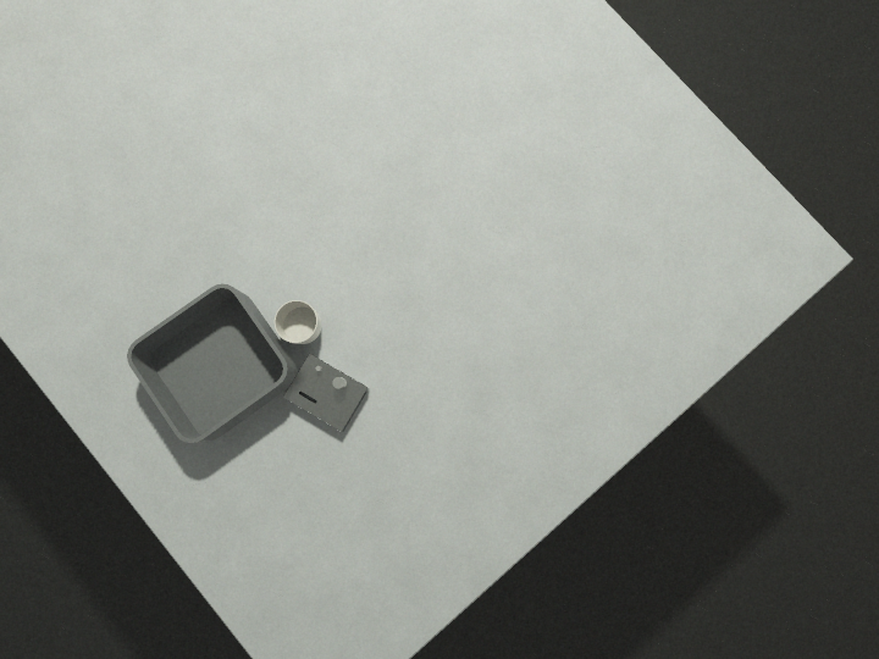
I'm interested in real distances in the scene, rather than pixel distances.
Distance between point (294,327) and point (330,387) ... 9 cm
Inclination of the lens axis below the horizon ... 83 degrees
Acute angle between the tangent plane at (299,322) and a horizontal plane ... 0 degrees
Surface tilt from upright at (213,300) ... 1 degree
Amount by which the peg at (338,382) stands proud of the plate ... 2 cm
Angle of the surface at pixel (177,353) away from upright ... 90 degrees
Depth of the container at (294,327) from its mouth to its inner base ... 3 cm
